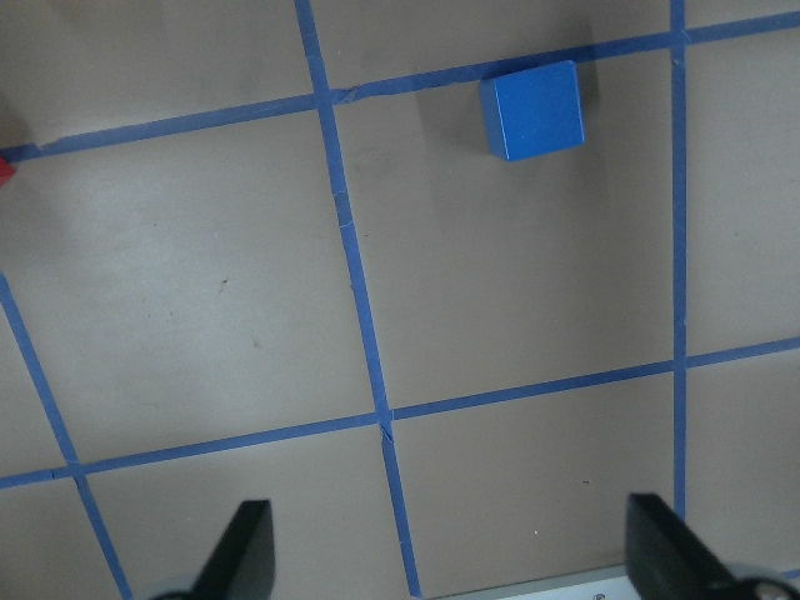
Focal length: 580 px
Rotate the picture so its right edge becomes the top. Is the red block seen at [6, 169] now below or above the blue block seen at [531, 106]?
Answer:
below
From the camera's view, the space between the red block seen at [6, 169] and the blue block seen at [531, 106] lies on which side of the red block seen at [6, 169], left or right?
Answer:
right
